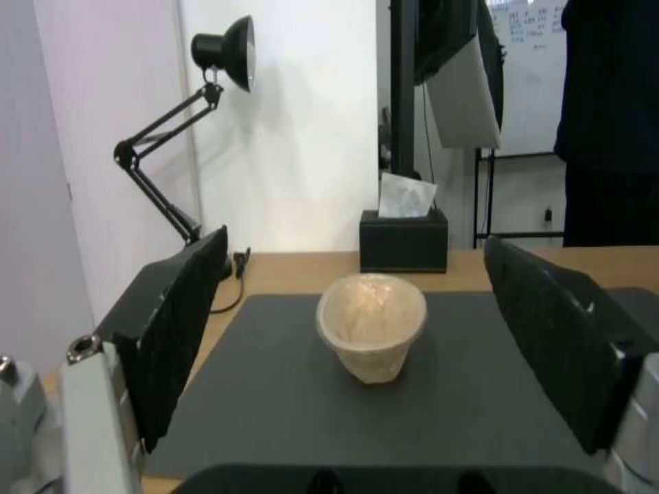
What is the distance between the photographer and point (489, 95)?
170.3 cm

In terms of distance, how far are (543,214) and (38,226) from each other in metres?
3.219

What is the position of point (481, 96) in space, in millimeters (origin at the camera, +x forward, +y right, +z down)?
(1718, 791, -589)

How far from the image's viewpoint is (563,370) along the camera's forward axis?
0.092 meters

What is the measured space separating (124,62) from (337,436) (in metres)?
0.954

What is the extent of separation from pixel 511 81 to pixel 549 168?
0.633 meters

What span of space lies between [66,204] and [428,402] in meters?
1.094

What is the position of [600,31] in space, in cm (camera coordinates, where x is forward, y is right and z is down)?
(112.5, 92.3, -55.3)

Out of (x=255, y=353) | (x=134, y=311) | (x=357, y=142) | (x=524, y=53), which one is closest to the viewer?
(x=134, y=311)

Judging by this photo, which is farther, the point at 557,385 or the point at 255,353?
the point at 255,353

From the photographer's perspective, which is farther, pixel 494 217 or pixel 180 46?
pixel 494 217

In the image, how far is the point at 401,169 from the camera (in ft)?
3.326

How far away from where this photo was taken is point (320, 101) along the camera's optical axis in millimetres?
890

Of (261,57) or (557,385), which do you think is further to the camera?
(261,57)

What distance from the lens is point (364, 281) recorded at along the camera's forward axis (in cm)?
55.6

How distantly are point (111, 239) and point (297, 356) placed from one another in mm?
803

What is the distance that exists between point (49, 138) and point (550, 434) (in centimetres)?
123.9

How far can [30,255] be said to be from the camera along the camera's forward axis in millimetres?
879

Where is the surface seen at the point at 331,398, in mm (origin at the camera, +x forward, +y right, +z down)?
(435, 4, 146)

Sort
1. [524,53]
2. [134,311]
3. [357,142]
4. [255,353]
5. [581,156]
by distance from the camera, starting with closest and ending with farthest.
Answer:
[134,311] < [255,353] < [357,142] < [581,156] < [524,53]

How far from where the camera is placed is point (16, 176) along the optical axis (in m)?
0.845

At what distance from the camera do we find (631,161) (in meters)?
1.091

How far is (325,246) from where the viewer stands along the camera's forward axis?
0.953 m
